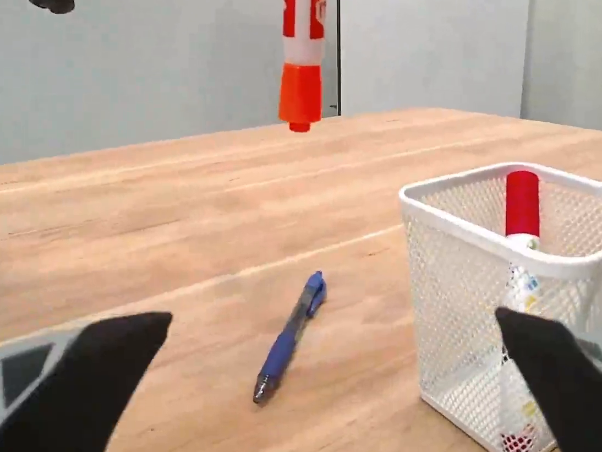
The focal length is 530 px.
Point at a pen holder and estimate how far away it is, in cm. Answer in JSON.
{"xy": [448, 257], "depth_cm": 22.0}
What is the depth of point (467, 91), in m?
2.628
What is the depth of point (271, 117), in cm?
233.0
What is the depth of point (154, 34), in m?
1.967
